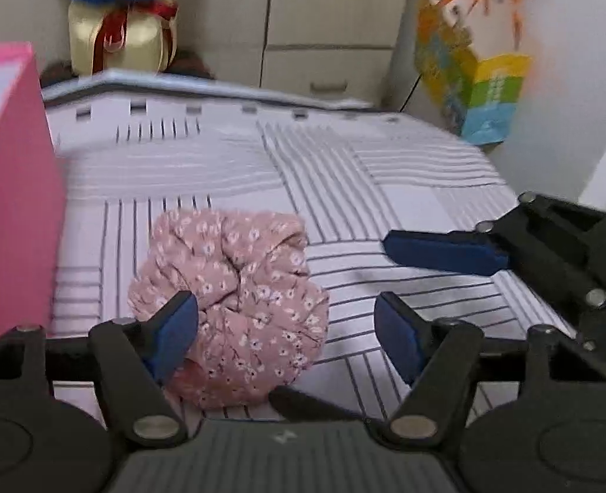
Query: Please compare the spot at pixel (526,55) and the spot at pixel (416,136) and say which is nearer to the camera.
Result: The spot at pixel (416,136).
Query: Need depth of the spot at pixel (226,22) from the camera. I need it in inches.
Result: About 33.4 inches.
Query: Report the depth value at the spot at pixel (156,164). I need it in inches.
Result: About 12.6 inches.
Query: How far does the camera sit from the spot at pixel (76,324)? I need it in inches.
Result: About 8.4 inches.
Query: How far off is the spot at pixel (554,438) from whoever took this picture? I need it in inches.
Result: About 2.2 inches.
